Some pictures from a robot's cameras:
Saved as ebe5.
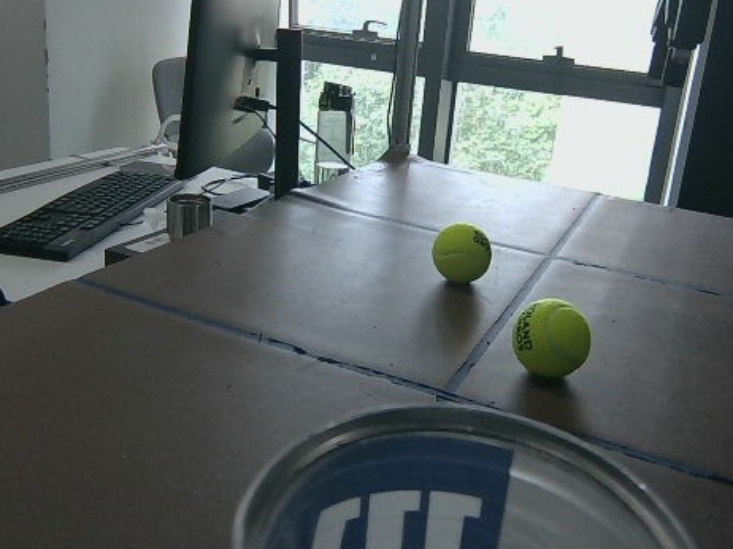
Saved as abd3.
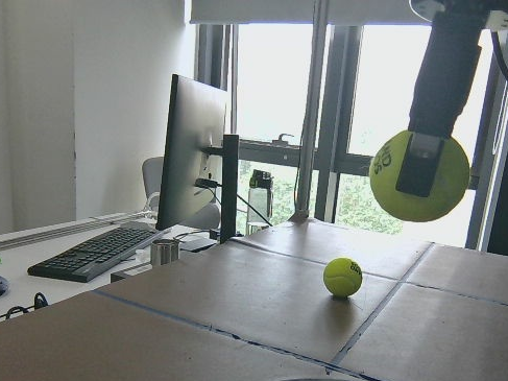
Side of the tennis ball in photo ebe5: right.
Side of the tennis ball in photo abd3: right.
